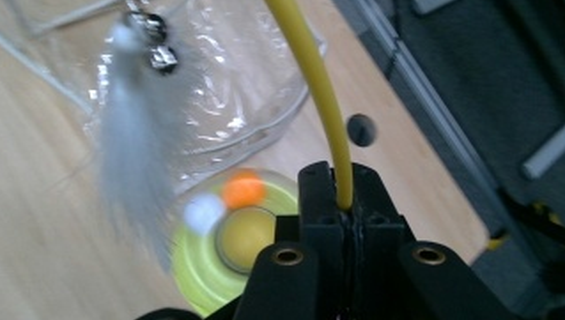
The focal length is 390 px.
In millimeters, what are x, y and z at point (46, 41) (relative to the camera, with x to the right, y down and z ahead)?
(-266, -134, 451)

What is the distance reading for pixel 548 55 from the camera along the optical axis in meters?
1.673

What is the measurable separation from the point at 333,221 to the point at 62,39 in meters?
0.481

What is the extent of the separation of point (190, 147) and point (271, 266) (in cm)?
41.5

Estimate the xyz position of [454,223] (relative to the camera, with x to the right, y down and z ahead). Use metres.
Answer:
(0.255, 0.095, 0.555)

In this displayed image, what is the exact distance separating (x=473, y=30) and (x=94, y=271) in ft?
5.486

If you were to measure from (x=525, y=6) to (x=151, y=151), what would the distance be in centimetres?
190.2

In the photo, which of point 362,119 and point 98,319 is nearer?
point 98,319

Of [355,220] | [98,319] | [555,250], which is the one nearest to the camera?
[355,220]

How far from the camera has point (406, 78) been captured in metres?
1.429

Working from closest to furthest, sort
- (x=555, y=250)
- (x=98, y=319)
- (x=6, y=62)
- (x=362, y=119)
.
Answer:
(x=98, y=319) < (x=6, y=62) < (x=362, y=119) < (x=555, y=250)

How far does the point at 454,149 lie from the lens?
4.674ft

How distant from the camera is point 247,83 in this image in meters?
0.508

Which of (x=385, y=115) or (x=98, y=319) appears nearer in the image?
(x=98, y=319)

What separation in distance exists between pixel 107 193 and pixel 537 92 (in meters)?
1.781

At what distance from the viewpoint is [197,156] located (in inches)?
18.37

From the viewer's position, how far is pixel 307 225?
3.19 inches

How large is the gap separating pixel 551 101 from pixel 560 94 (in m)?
0.071

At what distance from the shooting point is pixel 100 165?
0.439 m

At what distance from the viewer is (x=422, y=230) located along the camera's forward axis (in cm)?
53.7

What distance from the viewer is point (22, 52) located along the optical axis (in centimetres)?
44.2

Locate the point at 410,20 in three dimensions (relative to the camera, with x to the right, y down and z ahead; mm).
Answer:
(503, -551, 1495)

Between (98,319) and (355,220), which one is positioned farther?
(98,319)
